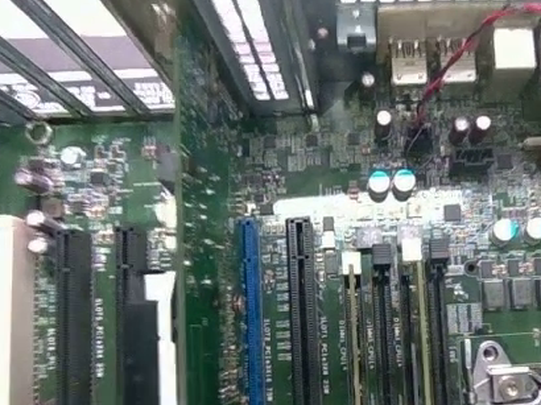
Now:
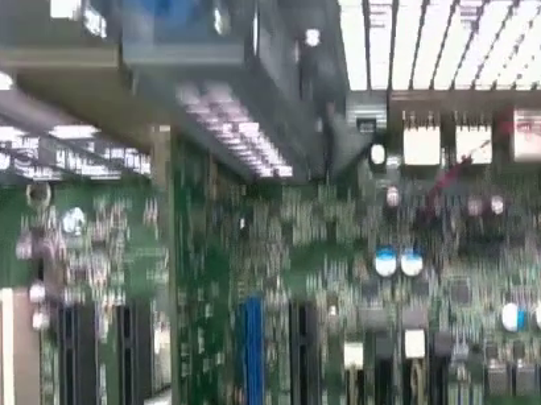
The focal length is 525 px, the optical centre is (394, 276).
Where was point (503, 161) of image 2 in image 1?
[487, 86]
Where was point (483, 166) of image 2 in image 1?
[468, 93]
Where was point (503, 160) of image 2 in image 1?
[487, 84]
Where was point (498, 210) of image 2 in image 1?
[484, 126]
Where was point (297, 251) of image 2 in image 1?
[293, 178]
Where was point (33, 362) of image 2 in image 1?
[29, 291]
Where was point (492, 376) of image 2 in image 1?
[489, 290]
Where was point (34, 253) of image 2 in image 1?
[33, 184]
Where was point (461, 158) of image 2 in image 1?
[446, 79]
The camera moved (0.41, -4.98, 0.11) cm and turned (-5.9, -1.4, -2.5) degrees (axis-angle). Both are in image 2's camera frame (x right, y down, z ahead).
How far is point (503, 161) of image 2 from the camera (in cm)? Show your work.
Match in image 1: (487, 86)
Lens distortion: small
Corrected for the turn = (487, 86) rotated by (5.9, 1.4, 2.5) degrees = (515, 26)
Shift in y = 26 - 161 = -135 px
Pixels from centre = 26 - 276 = -250 px
Depth = (focal length * move down - pixels from centre * move ahead) / shift = (525 * (-4.98) - (-250) * 0.11) / (-135) = (-2614.5 - (-27.5)) / (-135) = -2587 / (-135) = 19.2 cm
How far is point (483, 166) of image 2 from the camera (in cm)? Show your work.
Match in image 1: (468, 93)
Lens distortion: small
Corrected for the turn = (468, 93) rotated by (5.9, 1.4, 2.5) degrees = (494, 33)
Shift in y = 33 - 166 = -133 px
Pixels from centre = 33 - 276 = -243 px
Depth = (focal length * move down - pixels from centre * move ahead) / shift = (525 * (-4.98) - (-243) * 0.11) / (-133) = (-2614.5 - (-26.73)) / (-133) = -2587.77 / (-133) = 19.5 cm
